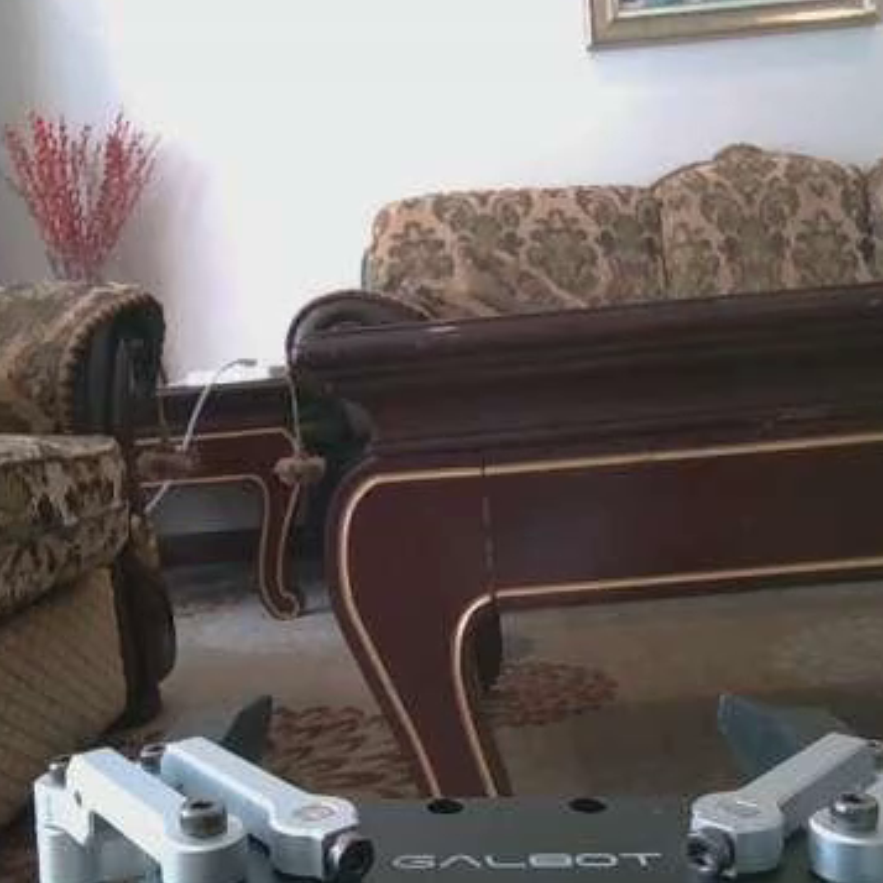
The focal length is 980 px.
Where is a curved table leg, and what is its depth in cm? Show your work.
Position in the image: (404, 550)
Edges: (350, 641), (495, 625)
Span in the image = √((495 − 350)² + (641 − 625)²) = 146 px
Real span ≈ 10.8 cm
Depth = focal length × real span ÷ span in the image = 980 × 10.8 ÷ 146 = 72.5 cm
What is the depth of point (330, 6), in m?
2.712
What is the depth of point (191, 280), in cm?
281.1
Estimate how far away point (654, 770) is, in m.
1.133
